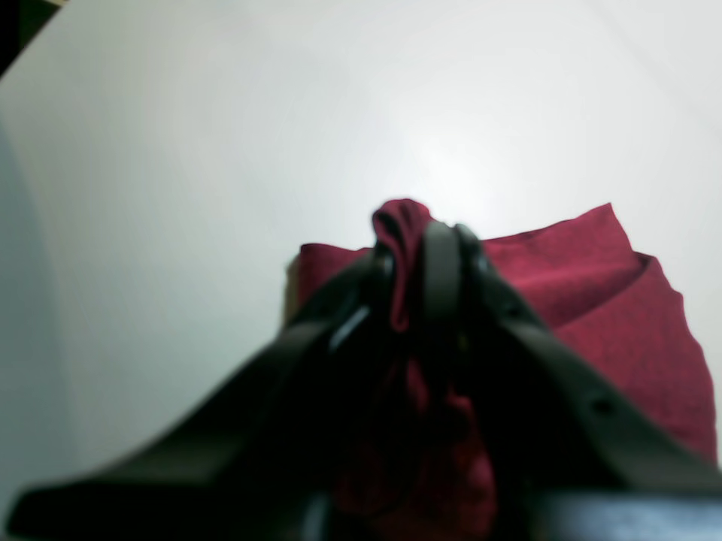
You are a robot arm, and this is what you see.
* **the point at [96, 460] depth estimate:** 0.192 m
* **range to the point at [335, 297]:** 0.093 m
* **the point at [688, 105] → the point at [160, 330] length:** 0.423 m
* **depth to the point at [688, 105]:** 0.312 m
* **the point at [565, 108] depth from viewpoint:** 0.291 m
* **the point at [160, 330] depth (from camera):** 0.212 m
